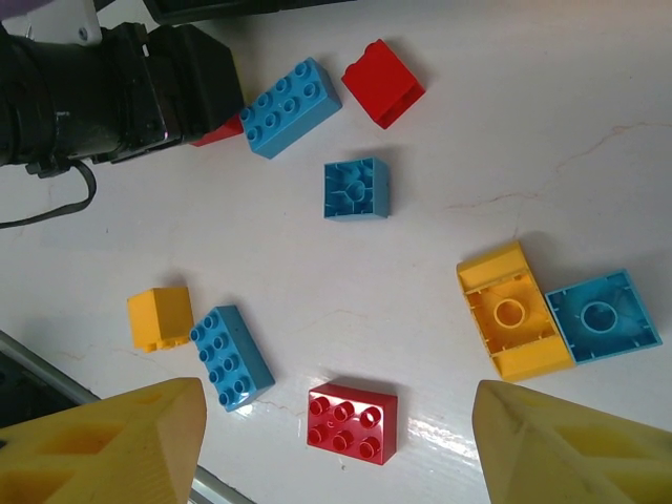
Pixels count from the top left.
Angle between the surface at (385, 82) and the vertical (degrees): 90
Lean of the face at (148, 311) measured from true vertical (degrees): 88
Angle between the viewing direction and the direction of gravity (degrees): 30
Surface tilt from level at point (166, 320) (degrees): 88
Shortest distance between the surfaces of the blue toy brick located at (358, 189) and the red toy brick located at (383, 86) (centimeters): 2
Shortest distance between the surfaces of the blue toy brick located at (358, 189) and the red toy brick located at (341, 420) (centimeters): 10
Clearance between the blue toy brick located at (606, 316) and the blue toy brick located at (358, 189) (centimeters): 9
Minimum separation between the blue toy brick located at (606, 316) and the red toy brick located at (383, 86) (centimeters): 12
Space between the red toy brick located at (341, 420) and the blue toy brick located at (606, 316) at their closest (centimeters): 9
